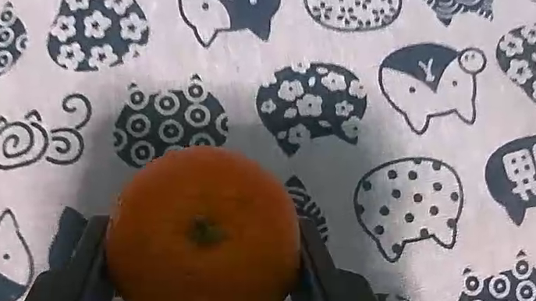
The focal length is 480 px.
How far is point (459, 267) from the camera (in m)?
0.144
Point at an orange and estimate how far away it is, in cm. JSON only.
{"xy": [201, 246], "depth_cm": 8.8}
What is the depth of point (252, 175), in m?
0.098
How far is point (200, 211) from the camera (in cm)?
9.1
